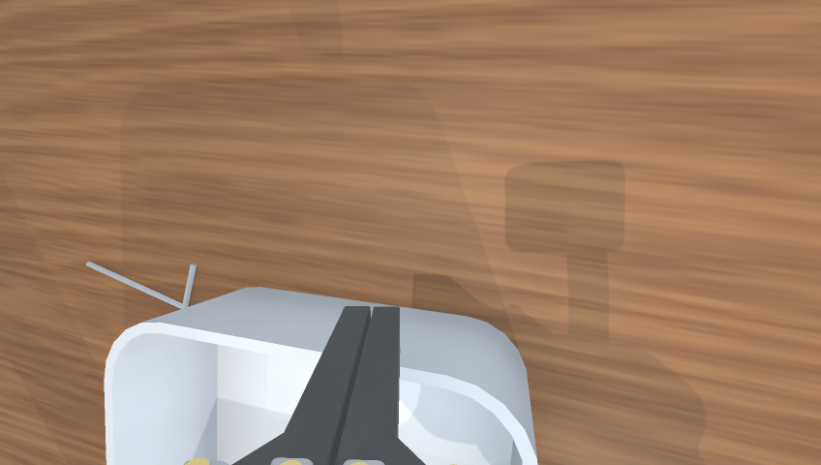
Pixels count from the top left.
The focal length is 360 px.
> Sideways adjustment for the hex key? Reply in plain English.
Best guess: 150 millimeters to the left.
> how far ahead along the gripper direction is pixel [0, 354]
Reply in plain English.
I'd say 117 millimeters.
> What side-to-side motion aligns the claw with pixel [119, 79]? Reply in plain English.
From here, 166 millimeters to the left.
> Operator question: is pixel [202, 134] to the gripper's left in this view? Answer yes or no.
yes
